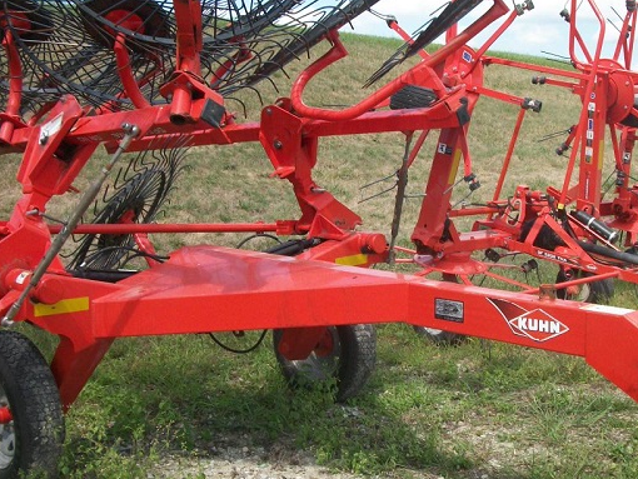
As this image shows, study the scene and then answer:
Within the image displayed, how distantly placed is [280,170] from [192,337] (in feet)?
7.12

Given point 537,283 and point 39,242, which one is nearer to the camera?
point 39,242

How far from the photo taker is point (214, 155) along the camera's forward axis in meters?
15.6

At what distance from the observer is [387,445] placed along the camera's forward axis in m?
4.76

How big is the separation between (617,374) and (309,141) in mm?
2661

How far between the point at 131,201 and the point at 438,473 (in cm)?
323

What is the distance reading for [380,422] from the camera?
516 cm

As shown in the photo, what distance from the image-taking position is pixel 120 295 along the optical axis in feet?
14.3

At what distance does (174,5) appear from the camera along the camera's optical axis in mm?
3969

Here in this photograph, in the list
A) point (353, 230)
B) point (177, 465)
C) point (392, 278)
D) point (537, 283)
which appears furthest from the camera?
point (537, 283)

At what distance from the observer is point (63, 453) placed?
4368 millimetres

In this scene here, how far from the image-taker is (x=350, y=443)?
188 inches

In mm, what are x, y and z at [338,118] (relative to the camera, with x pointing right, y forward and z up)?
(113, 4861, 694)

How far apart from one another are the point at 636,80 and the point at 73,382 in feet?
21.3

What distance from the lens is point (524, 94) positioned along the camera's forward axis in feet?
80.4

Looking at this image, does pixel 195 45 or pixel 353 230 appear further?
pixel 353 230

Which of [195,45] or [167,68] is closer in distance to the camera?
[195,45]

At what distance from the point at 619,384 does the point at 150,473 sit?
2.51 metres

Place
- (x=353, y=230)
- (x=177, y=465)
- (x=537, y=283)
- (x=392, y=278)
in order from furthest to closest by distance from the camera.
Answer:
(x=537, y=283) > (x=353, y=230) > (x=177, y=465) > (x=392, y=278)

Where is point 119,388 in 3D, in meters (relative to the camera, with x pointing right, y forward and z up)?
(-1.32, 5.68, -0.99)

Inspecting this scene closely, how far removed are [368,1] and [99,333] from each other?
2.28 metres

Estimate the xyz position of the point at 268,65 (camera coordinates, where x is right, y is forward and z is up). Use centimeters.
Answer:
(-28, 478, 97)

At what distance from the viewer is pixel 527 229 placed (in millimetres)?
7757
